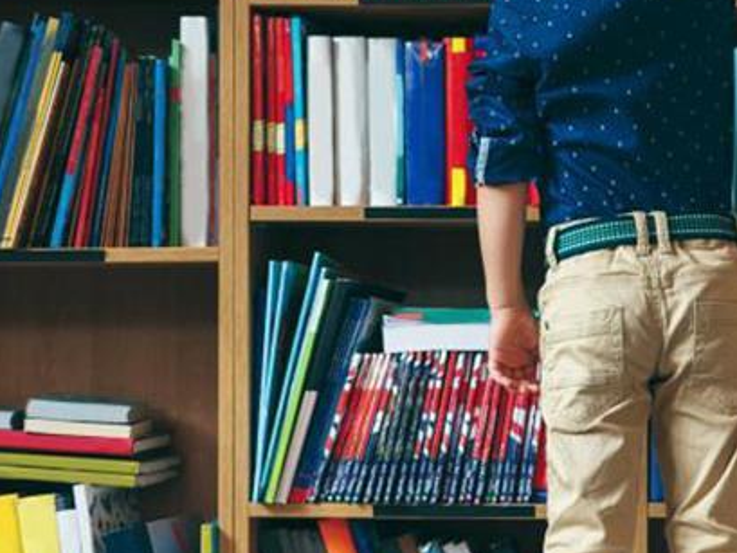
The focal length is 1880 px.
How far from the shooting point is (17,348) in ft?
10.9

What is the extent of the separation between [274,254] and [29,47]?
507mm

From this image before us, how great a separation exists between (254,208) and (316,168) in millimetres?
110

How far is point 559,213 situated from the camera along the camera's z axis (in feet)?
7.92

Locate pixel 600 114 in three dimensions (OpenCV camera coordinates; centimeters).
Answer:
(29, -20, 235)

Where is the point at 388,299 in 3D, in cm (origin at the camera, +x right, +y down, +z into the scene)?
(3, 4, 300)

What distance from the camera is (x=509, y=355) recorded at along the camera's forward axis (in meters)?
2.53

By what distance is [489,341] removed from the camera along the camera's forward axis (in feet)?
8.90

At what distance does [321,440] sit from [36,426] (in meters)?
0.46

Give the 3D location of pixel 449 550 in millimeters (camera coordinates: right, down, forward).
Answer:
(123, 410, 2857)

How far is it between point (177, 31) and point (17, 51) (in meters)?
0.44

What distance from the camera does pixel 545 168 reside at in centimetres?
245

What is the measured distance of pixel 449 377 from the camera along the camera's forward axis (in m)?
2.82

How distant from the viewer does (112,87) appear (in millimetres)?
2913

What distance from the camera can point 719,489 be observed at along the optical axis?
2.32 meters

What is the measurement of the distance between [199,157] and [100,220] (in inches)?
7.0

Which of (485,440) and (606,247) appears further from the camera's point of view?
(485,440)

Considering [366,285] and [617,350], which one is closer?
[617,350]

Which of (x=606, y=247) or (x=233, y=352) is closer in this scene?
(x=606, y=247)

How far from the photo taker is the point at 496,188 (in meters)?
2.44

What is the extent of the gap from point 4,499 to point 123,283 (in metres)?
0.48
